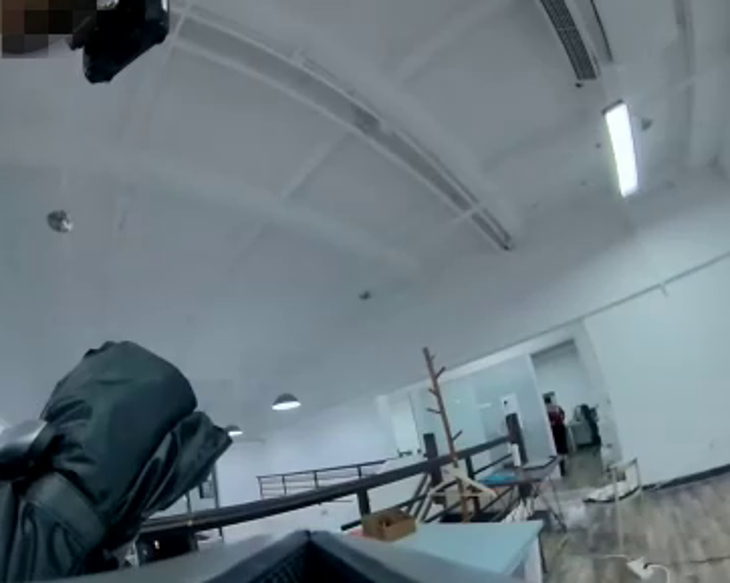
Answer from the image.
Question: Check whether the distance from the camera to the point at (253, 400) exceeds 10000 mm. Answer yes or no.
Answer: No.

